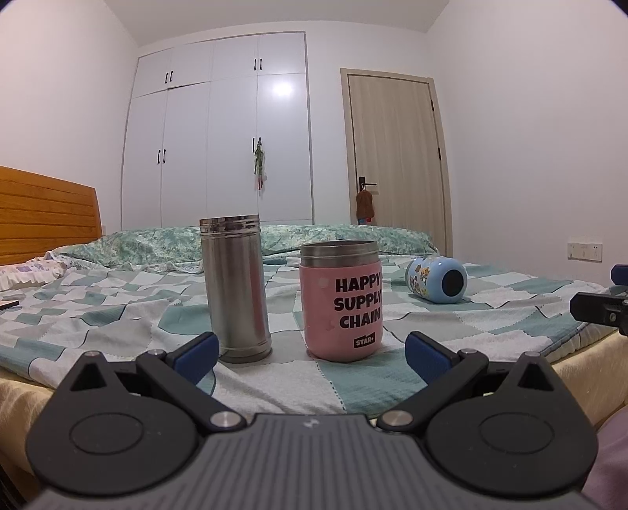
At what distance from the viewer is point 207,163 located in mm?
2259

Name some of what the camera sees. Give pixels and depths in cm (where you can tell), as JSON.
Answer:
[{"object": "wall socket", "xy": [584, 251]}, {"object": "white built-in wardrobe", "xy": [220, 145], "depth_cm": 225.4}, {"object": "pale wooden door", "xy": [397, 157], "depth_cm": 236.2}, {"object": "orange wooden headboard", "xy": [43, 220]}]

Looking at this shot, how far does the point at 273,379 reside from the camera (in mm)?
228

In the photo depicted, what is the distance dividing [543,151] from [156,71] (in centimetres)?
328.6

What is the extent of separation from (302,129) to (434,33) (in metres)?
1.777

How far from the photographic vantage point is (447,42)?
6.410 ft

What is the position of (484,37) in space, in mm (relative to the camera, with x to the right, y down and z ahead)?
(1291, -1693, 1430)

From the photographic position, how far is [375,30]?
2.249 metres

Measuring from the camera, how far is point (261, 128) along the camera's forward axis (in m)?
2.264

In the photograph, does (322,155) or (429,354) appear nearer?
(429,354)

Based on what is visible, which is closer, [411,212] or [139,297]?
[139,297]

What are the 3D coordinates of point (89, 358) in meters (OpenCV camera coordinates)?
(-0.076, 0.033, 0.074)

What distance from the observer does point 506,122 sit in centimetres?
153.6

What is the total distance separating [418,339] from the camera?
0.127 m

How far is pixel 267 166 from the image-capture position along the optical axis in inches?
90.32

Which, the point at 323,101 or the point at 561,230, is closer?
the point at 561,230

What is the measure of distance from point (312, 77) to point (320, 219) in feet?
4.301

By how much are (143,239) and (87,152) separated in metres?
1.288
